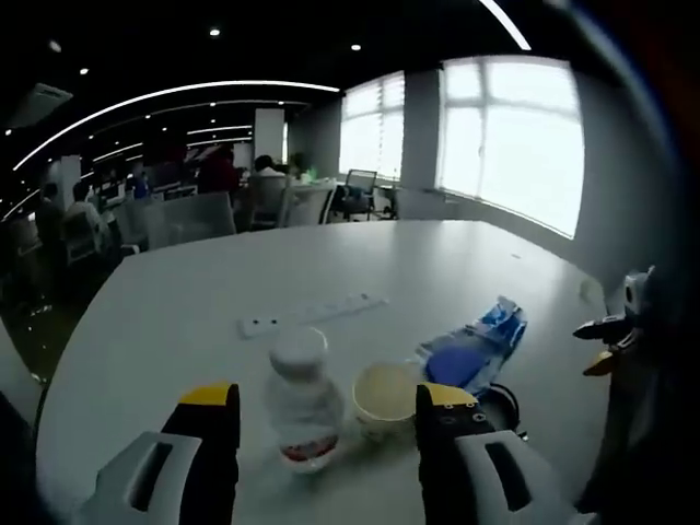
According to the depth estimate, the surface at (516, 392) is 0.249 meters from the camera.
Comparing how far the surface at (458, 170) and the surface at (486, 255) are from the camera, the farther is the surface at (458, 170).
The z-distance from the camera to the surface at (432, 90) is 2.127 meters.
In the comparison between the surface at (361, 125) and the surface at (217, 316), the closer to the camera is the surface at (217, 316).
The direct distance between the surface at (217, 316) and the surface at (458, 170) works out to 2.911 meters.
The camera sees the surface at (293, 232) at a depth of 0.866 meters.
